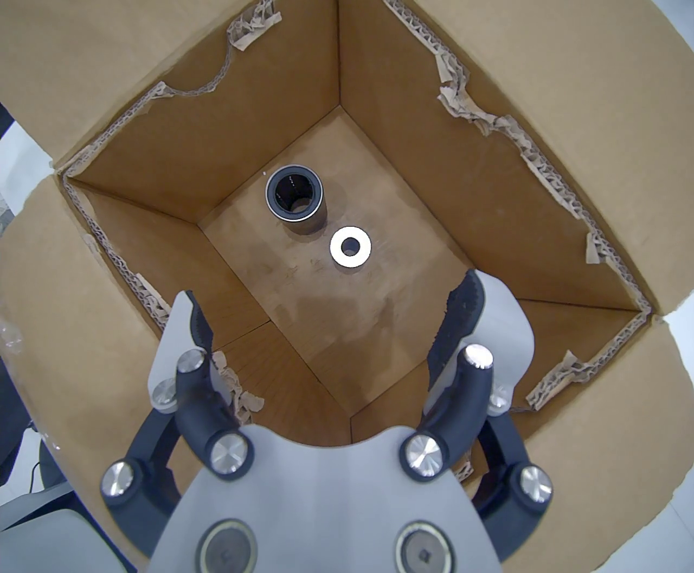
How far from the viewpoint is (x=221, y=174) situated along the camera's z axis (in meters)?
0.254

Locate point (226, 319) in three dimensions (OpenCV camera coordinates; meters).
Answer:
(-0.089, 0.034, 0.206)

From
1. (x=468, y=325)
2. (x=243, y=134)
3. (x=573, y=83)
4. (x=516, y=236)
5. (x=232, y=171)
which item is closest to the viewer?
(x=468, y=325)

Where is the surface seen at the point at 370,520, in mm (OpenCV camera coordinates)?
(6, 48, 48)

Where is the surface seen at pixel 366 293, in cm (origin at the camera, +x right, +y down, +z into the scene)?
(3.1, 1.9, 28.7)

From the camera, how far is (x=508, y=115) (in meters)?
0.137

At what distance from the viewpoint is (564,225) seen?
0.483ft

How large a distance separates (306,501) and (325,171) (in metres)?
0.291

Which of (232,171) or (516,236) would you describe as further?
(232,171)

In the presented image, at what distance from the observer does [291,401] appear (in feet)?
0.663

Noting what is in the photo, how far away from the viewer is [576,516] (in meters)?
0.132

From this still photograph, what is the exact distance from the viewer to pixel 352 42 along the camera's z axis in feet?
0.636

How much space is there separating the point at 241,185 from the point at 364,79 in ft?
0.552

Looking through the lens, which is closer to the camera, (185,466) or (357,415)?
(185,466)

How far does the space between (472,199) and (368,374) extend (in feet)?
0.669

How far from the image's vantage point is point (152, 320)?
5.65 inches

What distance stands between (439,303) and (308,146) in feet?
0.752

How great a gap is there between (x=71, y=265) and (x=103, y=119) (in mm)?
88

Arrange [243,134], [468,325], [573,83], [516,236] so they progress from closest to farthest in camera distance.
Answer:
[468,325]
[573,83]
[516,236]
[243,134]

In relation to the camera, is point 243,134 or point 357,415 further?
point 357,415

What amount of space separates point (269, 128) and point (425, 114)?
0.479 ft

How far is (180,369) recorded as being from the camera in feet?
0.262

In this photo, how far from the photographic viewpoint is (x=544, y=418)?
0.451ft
